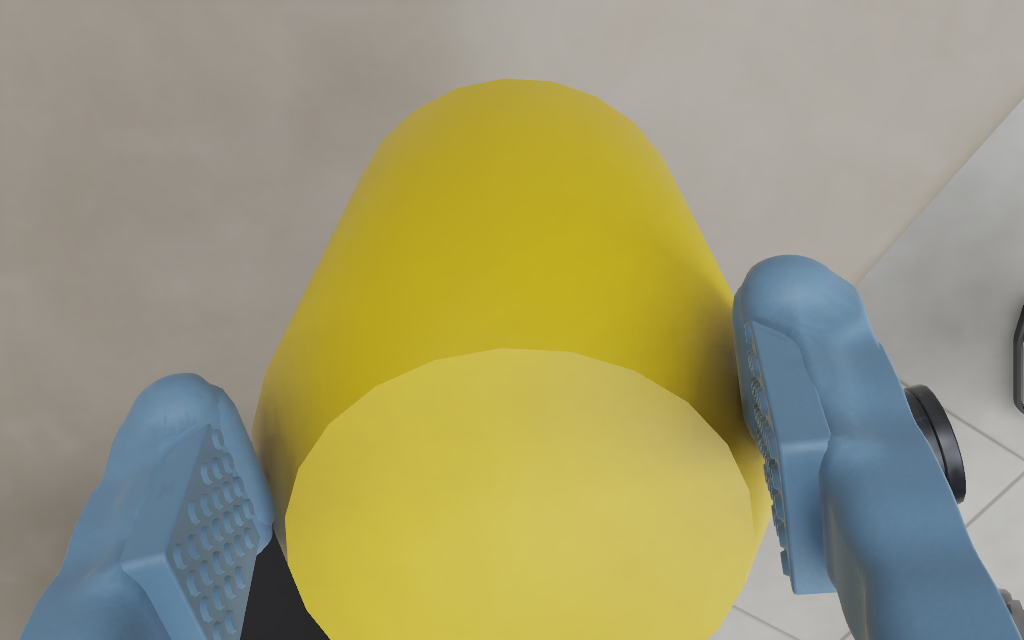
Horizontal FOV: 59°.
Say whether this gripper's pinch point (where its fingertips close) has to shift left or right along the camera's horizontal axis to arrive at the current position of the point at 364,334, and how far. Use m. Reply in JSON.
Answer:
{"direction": "left", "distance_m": 0.018}

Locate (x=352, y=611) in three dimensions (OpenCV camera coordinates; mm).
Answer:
(-25, 45, 140)

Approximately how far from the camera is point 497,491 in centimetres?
13.0

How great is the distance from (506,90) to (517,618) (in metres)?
0.122

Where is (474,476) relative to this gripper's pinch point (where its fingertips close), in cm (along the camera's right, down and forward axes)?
(-0.2, 1.0, -0.6)

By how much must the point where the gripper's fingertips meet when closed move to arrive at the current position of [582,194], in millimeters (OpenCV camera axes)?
(15, -33, 13)

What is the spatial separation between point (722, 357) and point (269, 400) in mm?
70

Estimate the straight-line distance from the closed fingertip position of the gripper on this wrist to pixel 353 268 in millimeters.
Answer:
29

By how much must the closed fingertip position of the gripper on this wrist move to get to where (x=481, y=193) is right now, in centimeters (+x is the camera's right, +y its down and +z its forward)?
(-0.2, -3.3, 1.1)

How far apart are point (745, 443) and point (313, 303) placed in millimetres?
68

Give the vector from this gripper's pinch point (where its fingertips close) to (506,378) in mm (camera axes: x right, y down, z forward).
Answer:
(3, -5, -14)

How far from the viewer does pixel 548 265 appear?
0.128 metres

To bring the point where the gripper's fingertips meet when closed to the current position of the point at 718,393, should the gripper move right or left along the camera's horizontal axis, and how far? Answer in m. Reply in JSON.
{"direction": "right", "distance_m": 0.033}

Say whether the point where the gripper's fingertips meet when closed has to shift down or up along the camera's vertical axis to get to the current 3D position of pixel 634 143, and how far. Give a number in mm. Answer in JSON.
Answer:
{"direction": "up", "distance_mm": 52}

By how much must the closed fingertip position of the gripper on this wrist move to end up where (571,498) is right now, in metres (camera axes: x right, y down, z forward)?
(0.012, 0.013, -0.005)

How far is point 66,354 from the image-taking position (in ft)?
1.257

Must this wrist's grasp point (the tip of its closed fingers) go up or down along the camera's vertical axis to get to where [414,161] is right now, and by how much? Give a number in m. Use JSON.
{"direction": "up", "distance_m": 0.044}

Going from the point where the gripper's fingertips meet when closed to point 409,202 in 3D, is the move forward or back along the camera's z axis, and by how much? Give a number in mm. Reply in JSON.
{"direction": "forward", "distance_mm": 18}

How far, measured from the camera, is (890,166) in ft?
1.132

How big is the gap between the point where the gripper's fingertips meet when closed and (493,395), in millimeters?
13
